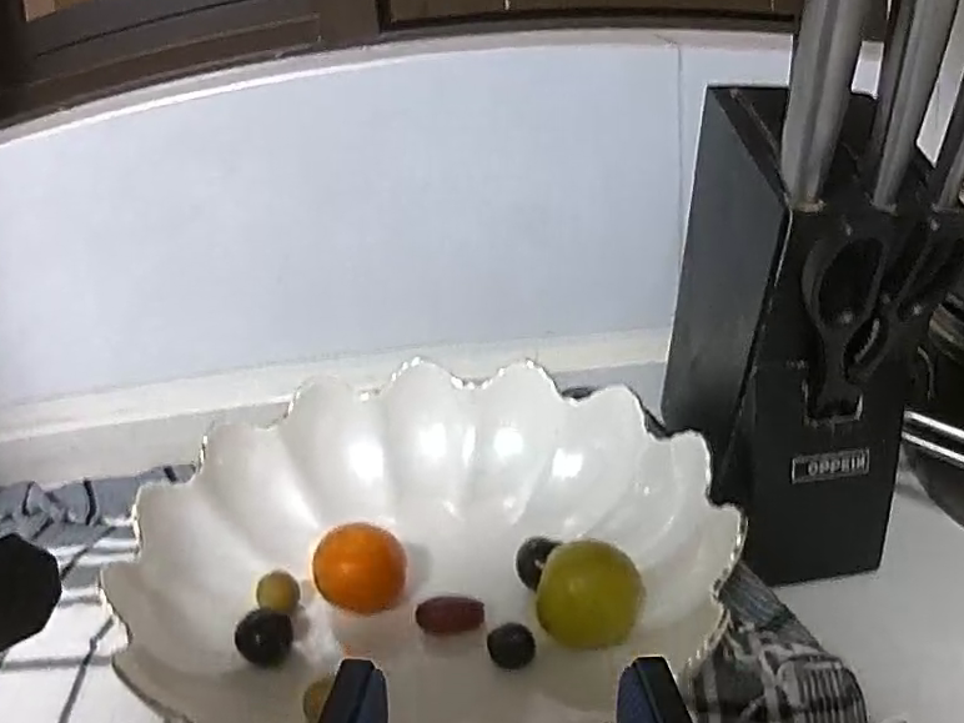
<question>If the black knife block located at 806,307 and the green fruit located at 591,590 traded places, would the black knife block located at 806,307 end up to the right or left of the green fruit located at 591,590?</question>
<answer>Left</answer>
<question>Suppose a detector swapped the horizontal pixel positions of the green fruit located at 591,590 and the black knife block located at 806,307, with x growing rightward. Would the x-value it gives the green fruit located at 591,590 be too large or too small?</question>
<answer>Too large</answer>
